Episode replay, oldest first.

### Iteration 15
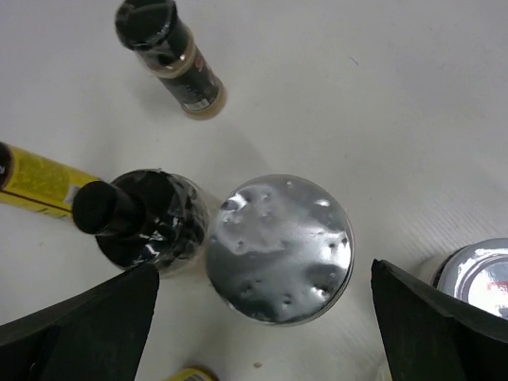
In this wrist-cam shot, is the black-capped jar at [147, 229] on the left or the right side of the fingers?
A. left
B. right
A

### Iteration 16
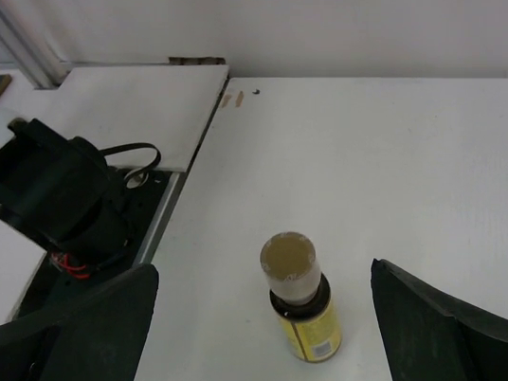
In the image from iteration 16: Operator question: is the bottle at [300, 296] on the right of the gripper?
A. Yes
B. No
A
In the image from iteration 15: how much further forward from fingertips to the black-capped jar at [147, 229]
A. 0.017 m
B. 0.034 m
B
